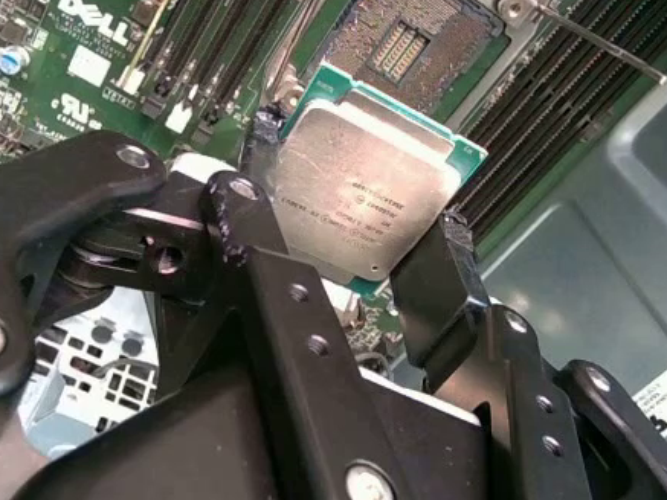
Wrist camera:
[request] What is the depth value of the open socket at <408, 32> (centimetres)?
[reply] Approximately 21.9 centimetres.
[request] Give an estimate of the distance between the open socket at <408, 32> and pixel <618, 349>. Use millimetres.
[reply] Approximately 130 millimetres.
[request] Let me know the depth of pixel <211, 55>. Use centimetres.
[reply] Approximately 21.8 centimetres.
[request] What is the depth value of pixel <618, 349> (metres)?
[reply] Approximately 0.198 metres.
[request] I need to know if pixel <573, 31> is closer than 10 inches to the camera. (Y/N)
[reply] Y.
